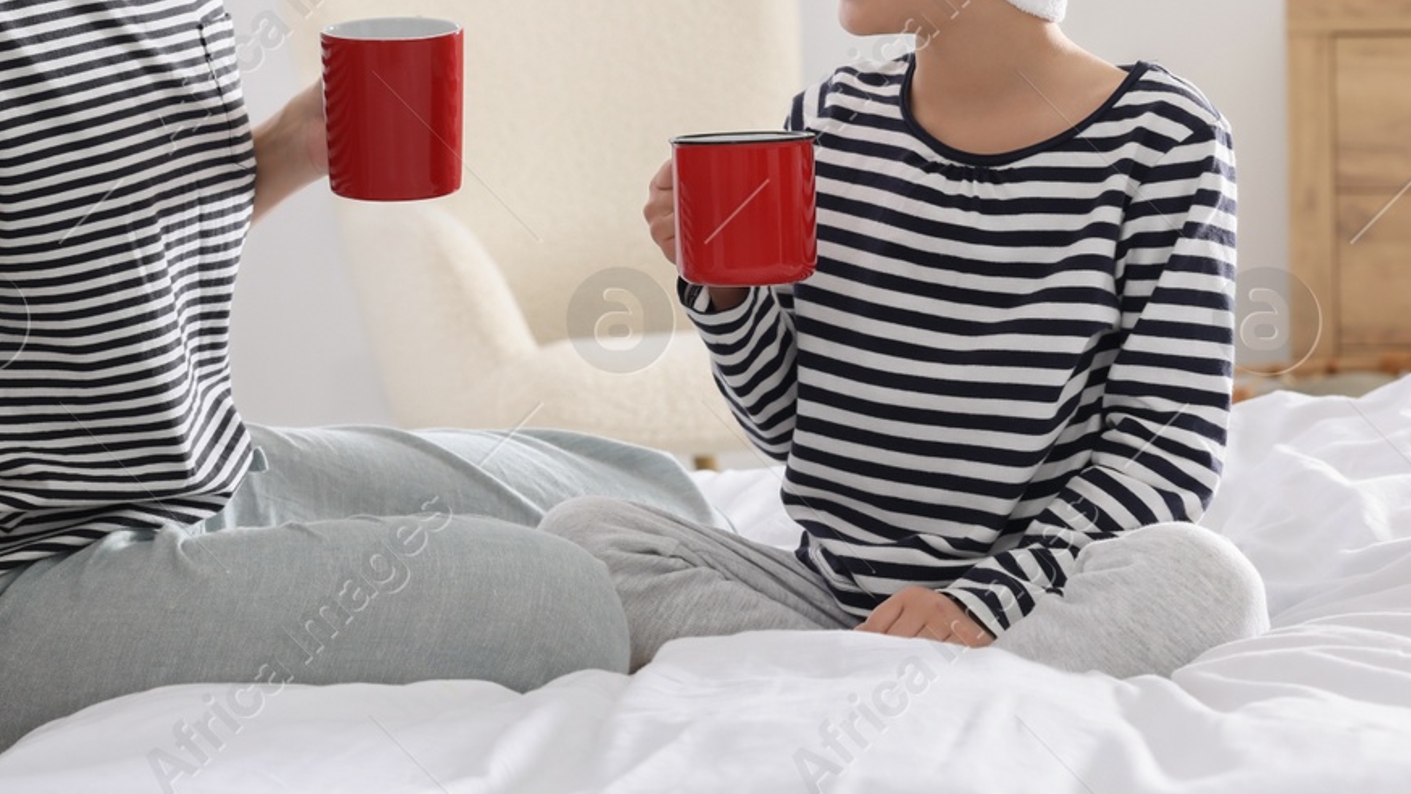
How far should the jaws open to grab the red mug at <393, 107>? Roughly 0.08 meters
What is the depth value of the striped t-shirt at <23, 163>? Roughly 1.60 meters
Tell me the distance from the viewpoint to the red mug at <393, 107>. Roughly 1.68 meters
